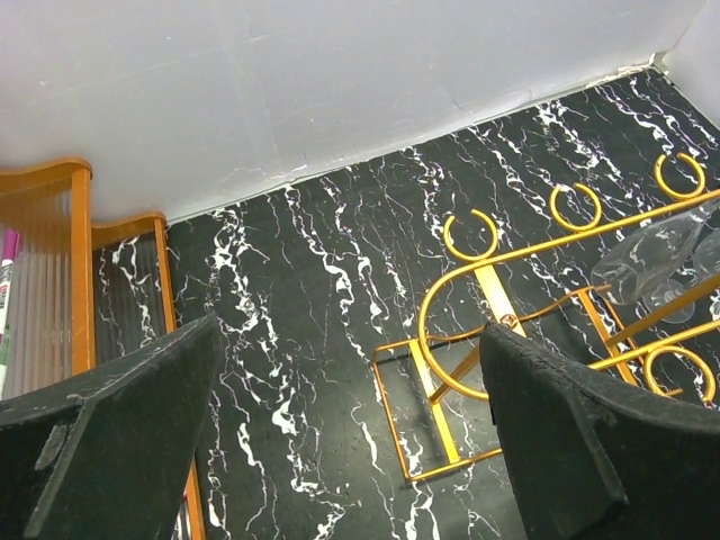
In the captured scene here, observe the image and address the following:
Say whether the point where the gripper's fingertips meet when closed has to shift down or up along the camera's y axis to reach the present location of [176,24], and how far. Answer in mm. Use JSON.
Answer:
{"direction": "up", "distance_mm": 292}

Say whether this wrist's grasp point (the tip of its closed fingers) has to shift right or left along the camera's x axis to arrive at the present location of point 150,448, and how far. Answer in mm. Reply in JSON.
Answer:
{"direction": "left", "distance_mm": 45}

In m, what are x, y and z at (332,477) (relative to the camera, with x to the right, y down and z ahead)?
(-0.023, 0.241, 0.518)

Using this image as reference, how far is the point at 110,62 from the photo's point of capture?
486 millimetres

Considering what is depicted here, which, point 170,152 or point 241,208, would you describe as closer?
point 170,152

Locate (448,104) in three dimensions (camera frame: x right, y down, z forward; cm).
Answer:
(16.1, -28.1, 73.3)

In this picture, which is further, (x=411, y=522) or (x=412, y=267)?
(x=412, y=267)

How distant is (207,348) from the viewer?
0.139 m

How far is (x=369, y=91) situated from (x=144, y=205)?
1.242 feet

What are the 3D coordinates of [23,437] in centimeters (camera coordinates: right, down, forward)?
(-4.7, 2.4, 6.2)

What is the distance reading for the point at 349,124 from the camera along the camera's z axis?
0.690m

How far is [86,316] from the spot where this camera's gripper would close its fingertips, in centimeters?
41.1

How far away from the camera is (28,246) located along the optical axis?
20.25 inches

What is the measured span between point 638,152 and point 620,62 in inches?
8.16

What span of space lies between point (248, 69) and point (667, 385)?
668 mm

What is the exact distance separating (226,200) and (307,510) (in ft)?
1.509

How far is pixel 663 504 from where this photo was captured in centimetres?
6.3

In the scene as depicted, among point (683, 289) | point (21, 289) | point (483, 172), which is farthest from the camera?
point (483, 172)

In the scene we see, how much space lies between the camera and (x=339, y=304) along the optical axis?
0.619 meters

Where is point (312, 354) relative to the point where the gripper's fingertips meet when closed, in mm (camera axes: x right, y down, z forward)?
(-51, 90, 437)

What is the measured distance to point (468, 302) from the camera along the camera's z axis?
0.616 meters

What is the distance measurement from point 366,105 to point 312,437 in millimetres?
480

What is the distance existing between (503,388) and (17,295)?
0.540m

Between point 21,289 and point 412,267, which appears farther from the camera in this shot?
point 412,267

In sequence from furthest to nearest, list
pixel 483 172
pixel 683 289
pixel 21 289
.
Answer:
pixel 483 172, pixel 683 289, pixel 21 289

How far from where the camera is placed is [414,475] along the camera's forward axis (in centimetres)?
51.7

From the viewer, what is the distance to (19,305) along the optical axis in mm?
474
